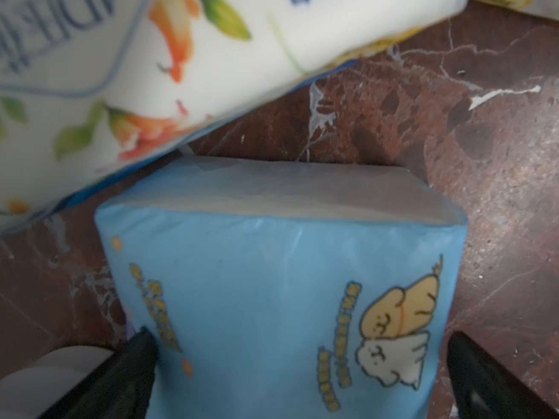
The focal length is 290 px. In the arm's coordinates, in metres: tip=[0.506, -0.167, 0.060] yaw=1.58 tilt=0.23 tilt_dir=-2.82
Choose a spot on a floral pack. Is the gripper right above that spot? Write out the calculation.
Floral pack: at (75, 40)
Spot straight below the gripper: (305, 347)
Offset right in the image ~ -0.035 m
Offset up in the image ~ 0.082 m
Image right, in the arm's axes = (cos(yaw), sin(yaw)) = (cos(1.58), sin(1.58)) = (-0.009, 1.000)
Image up, in the arm's axes = (-sin(yaw), cos(yaw)) = (-1.000, -0.009)
Move = offset right * image right + offset up * image up = -0.035 * (-0.009, 1.000) + 0.082 * (-1.000, -0.009) = (-0.082, -0.036) m
New position = tip + move = (0.506, -0.167) + (-0.082, -0.036) = (0.424, -0.203) m
Distance to move = sqrt((-0.082)**2 + (-0.036)**2) = 0.090 m
Lined up (within 0.02 m)? 0.090 >= 0.02, so no
